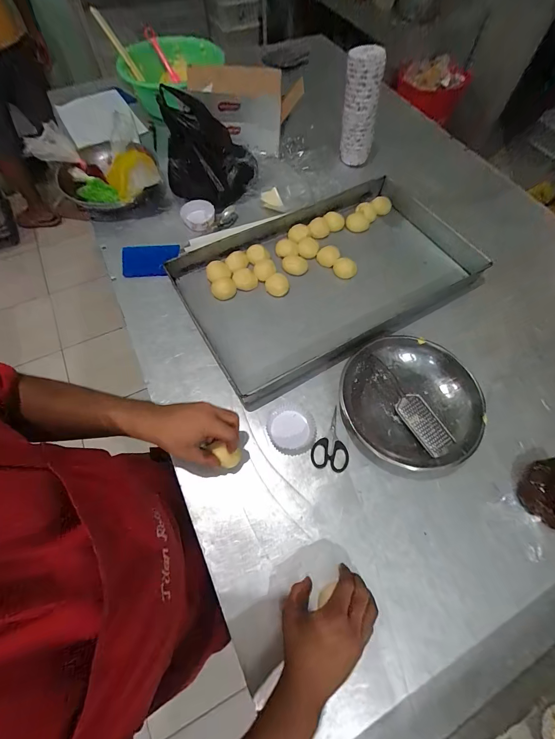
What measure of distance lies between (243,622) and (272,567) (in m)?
0.079

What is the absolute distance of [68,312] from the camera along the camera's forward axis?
161.6 cm

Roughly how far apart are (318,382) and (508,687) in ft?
1.579

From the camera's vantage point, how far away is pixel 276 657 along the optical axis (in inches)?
16.70

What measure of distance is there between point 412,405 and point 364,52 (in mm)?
760

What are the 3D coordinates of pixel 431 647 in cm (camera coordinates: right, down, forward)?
(21.1, 38.0, 42.6)

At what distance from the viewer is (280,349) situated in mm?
625

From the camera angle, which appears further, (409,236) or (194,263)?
(409,236)

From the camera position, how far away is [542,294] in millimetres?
667

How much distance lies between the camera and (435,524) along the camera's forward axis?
49.2 cm

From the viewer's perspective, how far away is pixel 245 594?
0.454 meters

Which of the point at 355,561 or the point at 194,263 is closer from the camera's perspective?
the point at 355,561

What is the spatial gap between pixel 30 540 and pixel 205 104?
0.892m

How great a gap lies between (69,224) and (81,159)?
1176mm

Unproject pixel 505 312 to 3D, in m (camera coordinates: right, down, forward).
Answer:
(0.487, -0.122, 0.665)

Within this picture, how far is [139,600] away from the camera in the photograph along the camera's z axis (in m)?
0.282

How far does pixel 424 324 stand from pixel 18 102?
154.0cm

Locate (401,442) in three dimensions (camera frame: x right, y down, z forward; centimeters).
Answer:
(21.8, 12.9, 54.7)

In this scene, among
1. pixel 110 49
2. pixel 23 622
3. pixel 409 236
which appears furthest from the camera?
pixel 110 49

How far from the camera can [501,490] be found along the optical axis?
50.7cm

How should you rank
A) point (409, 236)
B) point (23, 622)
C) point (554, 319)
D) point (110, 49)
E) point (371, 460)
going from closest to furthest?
point (23, 622), point (371, 460), point (554, 319), point (409, 236), point (110, 49)

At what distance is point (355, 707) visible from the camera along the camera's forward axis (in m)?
0.401

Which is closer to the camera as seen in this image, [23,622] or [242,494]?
[23,622]
